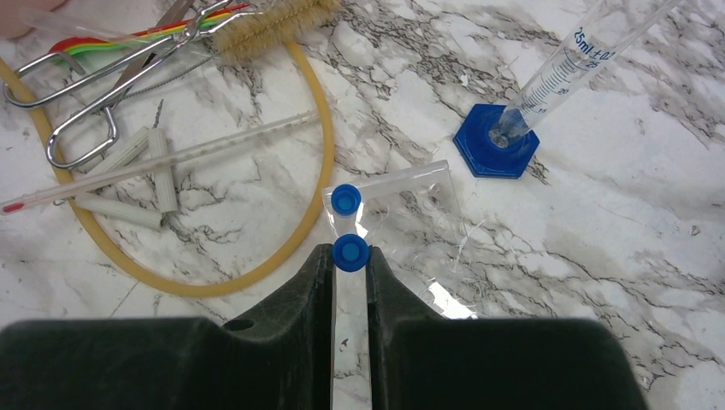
i need the depth for pixel (415, 179)
(in centimeters)
23.9
the camera and pixel (486, 209) less than 10 centimetres apart? Write 1 for yes and 0 for no.
0
What's the depth of pixel (423, 17) in this frame in centimeters?
27.2
Please give distance of pixel (542, 114) from pixel (486, 209). (in centimeters)
7.7
Pixel (436, 238) or pixel (542, 114): which one is farther away from the camera?
pixel (436, 238)
If I drew a straight line from pixel (436, 238) to pixel (415, 179), how long would it be in centimeters?
4.1
For this image, determine the depth of pixel (455, 114). (in centimeters)
25.8
